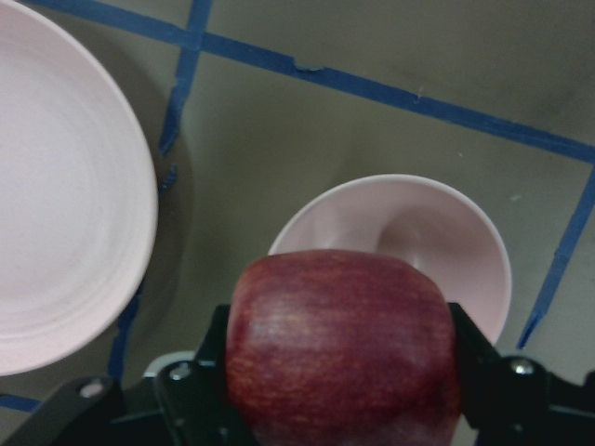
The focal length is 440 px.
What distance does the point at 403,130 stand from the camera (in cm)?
24.2

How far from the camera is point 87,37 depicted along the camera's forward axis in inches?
8.87

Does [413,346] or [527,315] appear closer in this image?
[413,346]

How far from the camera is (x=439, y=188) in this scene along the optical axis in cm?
19.4

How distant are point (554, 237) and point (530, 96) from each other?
0.279 feet

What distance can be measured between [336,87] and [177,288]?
14.6 cm

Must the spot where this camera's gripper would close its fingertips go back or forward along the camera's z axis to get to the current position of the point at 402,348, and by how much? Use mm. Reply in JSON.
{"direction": "back", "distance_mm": 39}

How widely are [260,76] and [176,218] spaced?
0.092 meters

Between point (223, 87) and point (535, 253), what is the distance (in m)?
0.206

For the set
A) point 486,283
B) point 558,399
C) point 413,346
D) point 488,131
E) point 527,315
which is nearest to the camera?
point 558,399

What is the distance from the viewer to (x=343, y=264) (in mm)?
136

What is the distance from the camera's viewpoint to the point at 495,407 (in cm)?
10.8

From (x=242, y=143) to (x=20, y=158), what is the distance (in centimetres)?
11.9

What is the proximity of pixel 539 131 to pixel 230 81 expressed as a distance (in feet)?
0.573

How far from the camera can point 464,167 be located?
0.814ft

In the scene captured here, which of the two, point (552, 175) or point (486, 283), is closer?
point (486, 283)

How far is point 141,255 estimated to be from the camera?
226 millimetres

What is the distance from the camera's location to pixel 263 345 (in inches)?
4.69

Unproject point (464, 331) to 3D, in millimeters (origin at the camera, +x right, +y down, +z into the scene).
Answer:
(49, 34, 133)

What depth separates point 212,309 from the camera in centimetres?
26.0

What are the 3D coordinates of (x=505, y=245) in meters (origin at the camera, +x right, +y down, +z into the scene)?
(0.120, 0.015, 0.260)

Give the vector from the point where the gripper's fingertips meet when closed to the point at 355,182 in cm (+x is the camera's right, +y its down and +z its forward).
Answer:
(1.1, -5.6, 3.3)

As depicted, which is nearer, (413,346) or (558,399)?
(558,399)

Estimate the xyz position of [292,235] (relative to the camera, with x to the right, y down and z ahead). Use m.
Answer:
(-0.006, 0.007, 0.203)

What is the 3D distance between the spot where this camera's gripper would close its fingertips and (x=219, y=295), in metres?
0.117

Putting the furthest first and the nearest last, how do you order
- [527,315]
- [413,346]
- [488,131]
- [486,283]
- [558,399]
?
[527,315], [488,131], [486,283], [413,346], [558,399]

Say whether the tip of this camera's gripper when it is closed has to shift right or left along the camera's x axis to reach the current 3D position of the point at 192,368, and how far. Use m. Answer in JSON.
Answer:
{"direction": "left", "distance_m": 0.040}
